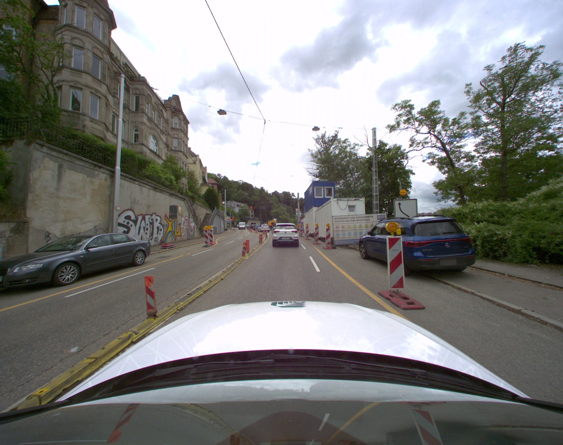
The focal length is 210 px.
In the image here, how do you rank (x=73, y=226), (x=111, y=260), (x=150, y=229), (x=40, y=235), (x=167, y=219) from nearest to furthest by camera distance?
(x=111, y=260), (x=40, y=235), (x=73, y=226), (x=150, y=229), (x=167, y=219)

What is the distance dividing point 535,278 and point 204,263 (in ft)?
32.0

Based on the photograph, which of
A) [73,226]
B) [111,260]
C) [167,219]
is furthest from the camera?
[167,219]

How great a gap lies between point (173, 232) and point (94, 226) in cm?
770

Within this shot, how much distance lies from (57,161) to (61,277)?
605cm

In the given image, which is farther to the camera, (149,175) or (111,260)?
(149,175)

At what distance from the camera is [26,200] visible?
787 centimetres

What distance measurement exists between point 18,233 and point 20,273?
12.6 ft

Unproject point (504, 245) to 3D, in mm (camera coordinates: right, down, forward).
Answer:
(7080, 783, 6813)

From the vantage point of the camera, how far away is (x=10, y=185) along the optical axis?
788cm

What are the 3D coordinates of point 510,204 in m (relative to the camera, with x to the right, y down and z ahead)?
(9.44, -0.68, 8.81)

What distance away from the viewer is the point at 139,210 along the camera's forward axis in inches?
541

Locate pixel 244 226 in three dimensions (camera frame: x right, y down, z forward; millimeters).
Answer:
(-12444, 1608, 63312)

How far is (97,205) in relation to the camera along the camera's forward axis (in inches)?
420

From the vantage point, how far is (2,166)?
7177 mm

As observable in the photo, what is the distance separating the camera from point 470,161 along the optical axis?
13.3 m

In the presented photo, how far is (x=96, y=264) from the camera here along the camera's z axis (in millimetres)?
6700

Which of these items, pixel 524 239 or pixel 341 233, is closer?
pixel 524 239

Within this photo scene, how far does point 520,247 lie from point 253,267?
328 inches

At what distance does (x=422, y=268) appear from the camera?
5.40m

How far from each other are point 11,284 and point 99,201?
6894mm

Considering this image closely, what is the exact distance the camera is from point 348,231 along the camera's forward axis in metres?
13.1

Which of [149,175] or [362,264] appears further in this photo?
[149,175]
